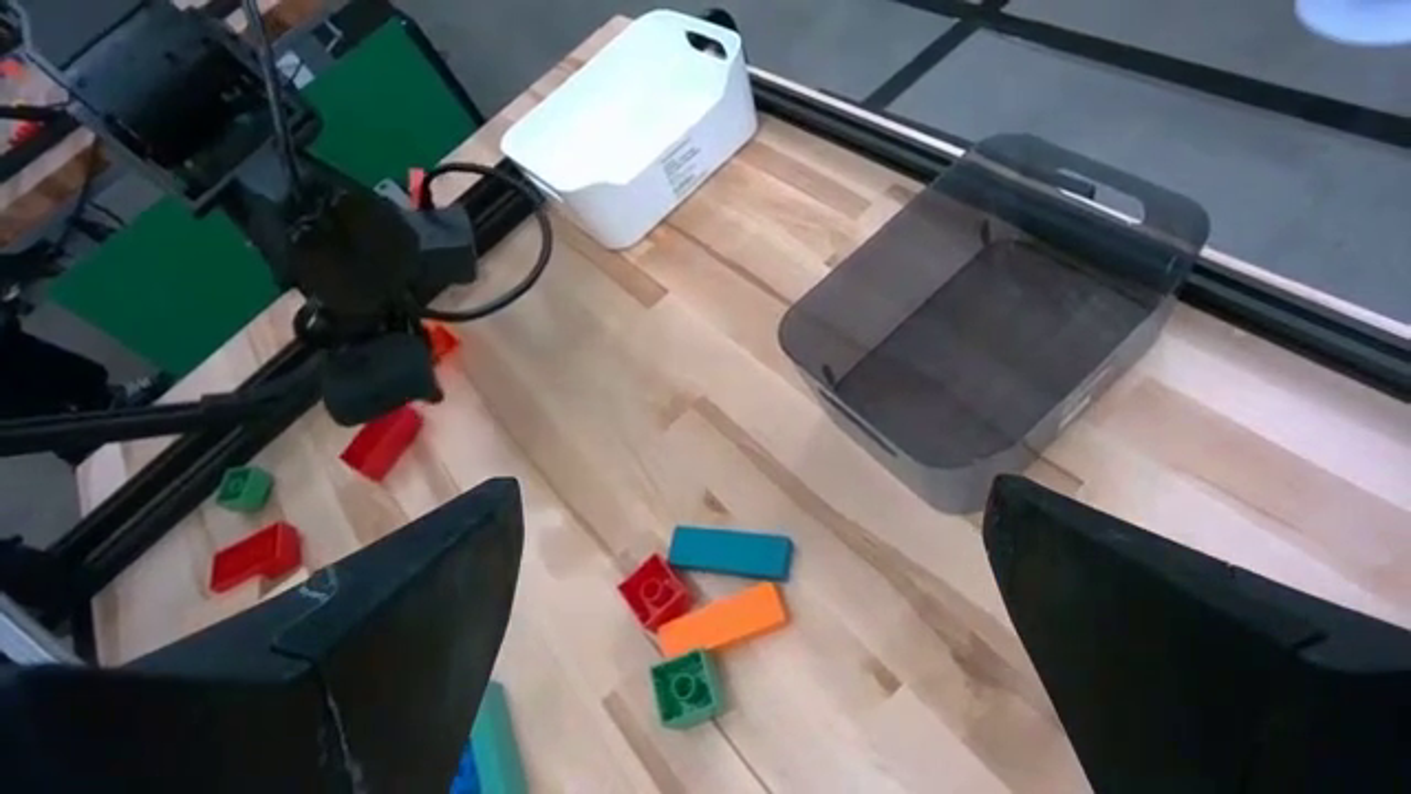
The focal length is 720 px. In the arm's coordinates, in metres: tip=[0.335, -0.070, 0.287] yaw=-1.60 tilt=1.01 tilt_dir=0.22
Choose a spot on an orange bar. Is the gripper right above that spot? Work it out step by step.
Orange bar: at (741, 616)
Going straight down, the gripper lands at: (960, 764)
Offset right in the picture ~ -0.100 m
Offset up in the picture ~ 0.078 m
Picture right, in the arm's axes = (cos(yaw), sin(yaw)) = (cos(-1.60), sin(-1.60)) = (-0.029, -1.000)
Picture up, in the arm's axes = (-sin(yaw), cos(yaw)) = (1.000, -0.029)
Move = offset right * picture right + offset up * picture up = -0.100 * (-0.029, -1.000) + 0.078 * (1.000, -0.029) = (0.081, 0.098) m
Goal = tip + move = (0.335, -0.070) + (0.081, 0.098) = (0.416, 0.028) m
Distance to move = sqrt(0.081**2 + 0.098**2) = 0.127 m
Lined up (within 0.02 m)? 0.127 >= 0.02, so no
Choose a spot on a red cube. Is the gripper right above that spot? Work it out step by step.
Red cube: at (653, 592)
Going straight down, the gripper lands at: (960, 764)
Offset right in the picture ~ -0.154 m
Offset up in the picture ~ 0.098 m
Picture right, in the arm's axes = (cos(yaw), sin(yaw)) = (cos(-1.60), sin(-1.60)) = (-0.029, -1.000)
Picture up, in the arm's axes = (-sin(yaw), cos(yaw)) = (1.000, -0.029)
Move = offset right * picture right + offset up * picture up = -0.154 * (-0.029, -1.000) + 0.098 * (1.000, -0.029) = (0.102, 0.151) m
Goal = tip + move = (0.335, -0.070) + (0.102, 0.151) = (0.437, 0.081) m
Distance to move = sqrt(0.102**2 + 0.151**2) = 0.182 m
Lined up (within 0.02 m)? 0.182 >= 0.02, so no
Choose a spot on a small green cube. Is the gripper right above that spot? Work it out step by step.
Small green cube: at (688, 691)
Going straight down, the gripper lands at: (960, 764)
Offset right in the picture ~ -0.132 m
Offset up in the picture ~ 0.041 m
Picture right, in the arm's axes = (cos(yaw), sin(yaw)) = (cos(-1.60), sin(-1.60)) = (-0.029, -1.000)
Picture up, in the arm's axes = (-sin(yaw), cos(yaw)) = (1.000, -0.029)
Move = offset right * picture right + offset up * picture up = -0.132 * (-0.029, -1.000) + 0.041 * (1.000, -0.029) = (0.045, 0.131) m
Goal = tip + move = (0.335, -0.070) + (0.045, 0.131) = (0.380, 0.061) m
Distance to move = sqrt(0.045**2 + 0.131**2) = 0.139 m
Lined up (within 0.02 m)? 0.139 >= 0.02, so no
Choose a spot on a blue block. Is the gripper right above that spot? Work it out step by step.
Blue block: at (733, 552)
Going straight down, the gripper lands at: (960, 764)
Offset right in the picture ~ -0.104 m
Offset up in the picture ~ 0.116 m
Picture right, in the arm's axes = (cos(yaw), sin(yaw)) = (cos(-1.60), sin(-1.60)) = (-0.029, -1.000)
Picture up, in the arm's axes = (-sin(yaw), cos(yaw)) = (1.000, -0.029)
Move = offset right * picture right + offset up * picture up = -0.104 * (-0.029, -1.000) + 0.116 * (1.000, -0.029) = (0.119, 0.101) m
Goal = tip + move = (0.335, -0.070) + (0.119, 0.101) = (0.454, 0.031) m
Distance to move = sqrt(0.119**2 + 0.101**2) = 0.156 m
Lined up (within 0.02 m)? 0.156 >= 0.02, so no
